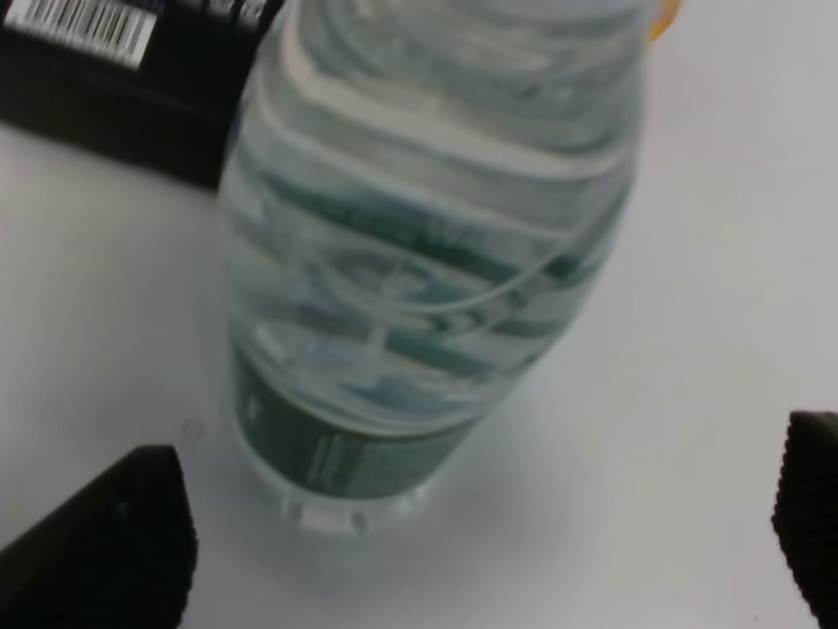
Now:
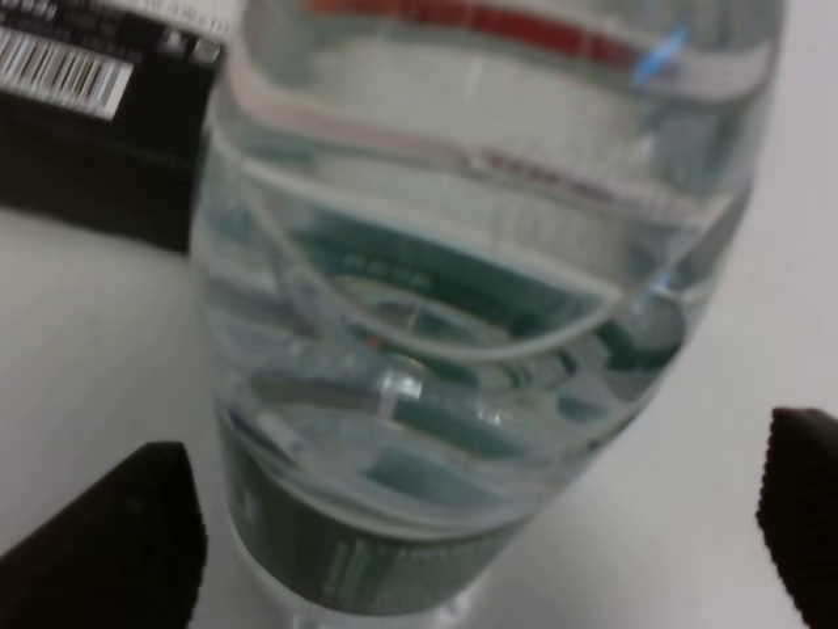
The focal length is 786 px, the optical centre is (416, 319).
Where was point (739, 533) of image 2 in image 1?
[656, 452]
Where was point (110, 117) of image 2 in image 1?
[136, 66]
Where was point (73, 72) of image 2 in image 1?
[104, 21]
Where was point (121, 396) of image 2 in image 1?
[141, 309]
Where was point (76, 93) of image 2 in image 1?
[107, 42]
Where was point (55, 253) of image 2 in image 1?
[82, 179]
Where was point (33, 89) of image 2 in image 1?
[69, 37]
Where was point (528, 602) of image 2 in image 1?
[475, 497]
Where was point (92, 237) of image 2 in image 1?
[114, 166]
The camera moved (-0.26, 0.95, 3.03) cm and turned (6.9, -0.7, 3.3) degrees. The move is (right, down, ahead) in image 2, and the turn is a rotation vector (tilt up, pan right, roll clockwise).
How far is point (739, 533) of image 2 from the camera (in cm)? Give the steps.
Match in image 1: (656, 452)
Lens distortion: small
Corrected for the turn = (656, 452) rotated by (-6.9, 0.7, -3.3) degrees = (684, 538)
Shift in x = 684 − 739 = -55 px
Pixels from centre = 684 − 416 = 268 px
Depth = (focal length × move right − pixels from centre × move ahead) / shift = (786 × (-0.26) − 268 × 3.03) / (-55) = (-204.36 − 812.04) / (-55) = -1016.4 / (-55) = 18.5 cm
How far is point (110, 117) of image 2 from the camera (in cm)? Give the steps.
Match in image 1: (136, 66)
Lens distortion: small
Corrected for the turn = (136, 66) rotated by (-6.9, 0.7, -3.3) degrees = (144, 183)
Shift in y = 183 − 117 = 66 px
Pixels from centre = 183 − 319 = -136 px
Depth = (focal length × move down − pixels from centre × move ahead) / shift = (786 × 0.95 − (-136) × 3.03) / 66 = (746.7 − (-412.08)) / 66 = 1158.78 / 66 = 17.6 cm
